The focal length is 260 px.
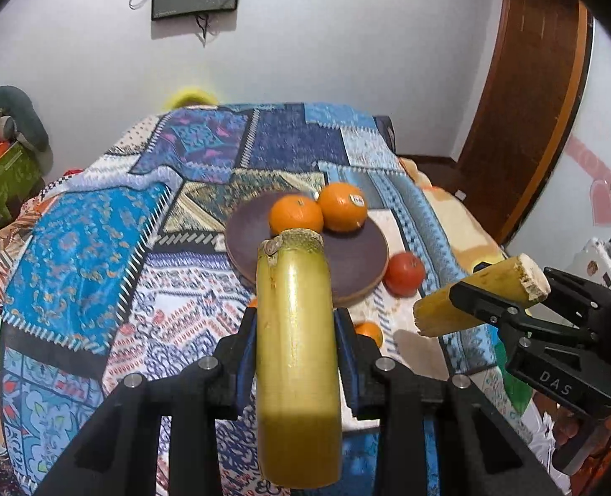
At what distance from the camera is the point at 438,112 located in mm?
1582

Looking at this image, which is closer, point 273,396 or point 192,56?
point 273,396

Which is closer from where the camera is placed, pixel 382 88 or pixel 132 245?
pixel 132 245

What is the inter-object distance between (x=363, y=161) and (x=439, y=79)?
157.2 centimetres

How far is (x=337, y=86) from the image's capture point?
1.257 m

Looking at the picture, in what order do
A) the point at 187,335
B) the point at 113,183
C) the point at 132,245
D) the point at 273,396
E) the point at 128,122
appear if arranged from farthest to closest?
the point at 128,122, the point at 113,183, the point at 132,245, the point at 187,335, the point at 273,396

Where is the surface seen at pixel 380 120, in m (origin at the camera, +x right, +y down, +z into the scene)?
(0.445, -0.750, 1.338)

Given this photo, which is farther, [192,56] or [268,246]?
[192,56]

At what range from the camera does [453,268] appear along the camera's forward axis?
32.2 centimetres

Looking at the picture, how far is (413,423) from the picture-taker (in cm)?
5.1

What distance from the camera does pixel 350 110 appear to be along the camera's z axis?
601mm

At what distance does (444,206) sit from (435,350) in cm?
28.7

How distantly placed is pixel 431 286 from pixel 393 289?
65 millimetres

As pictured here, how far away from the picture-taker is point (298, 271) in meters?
0.102

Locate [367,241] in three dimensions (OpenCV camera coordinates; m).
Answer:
(0.080, -0.008, 0.322)

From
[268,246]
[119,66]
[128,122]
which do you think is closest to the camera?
[268,246]

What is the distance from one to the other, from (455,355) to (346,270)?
0.531 feet

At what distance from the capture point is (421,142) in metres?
1.770

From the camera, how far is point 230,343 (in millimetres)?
88

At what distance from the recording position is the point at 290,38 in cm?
97.5

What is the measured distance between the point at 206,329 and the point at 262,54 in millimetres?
1307

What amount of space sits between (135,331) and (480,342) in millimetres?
379

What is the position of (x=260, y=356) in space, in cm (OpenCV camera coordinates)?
(-1.7, 4.1, 9.1)
